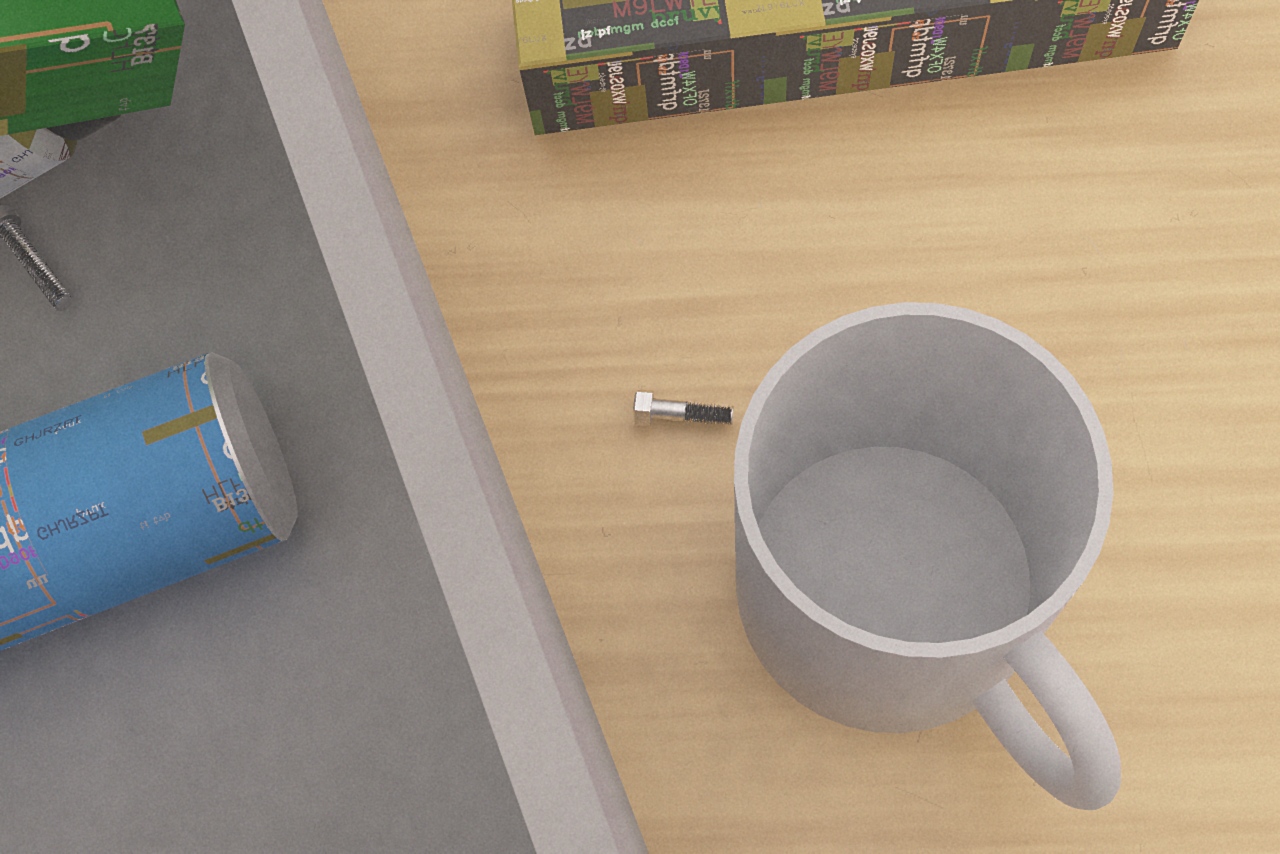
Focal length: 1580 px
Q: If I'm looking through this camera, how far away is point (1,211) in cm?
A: About 47 cm
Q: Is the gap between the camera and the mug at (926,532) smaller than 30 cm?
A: No
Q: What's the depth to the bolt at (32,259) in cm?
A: About 46 cm
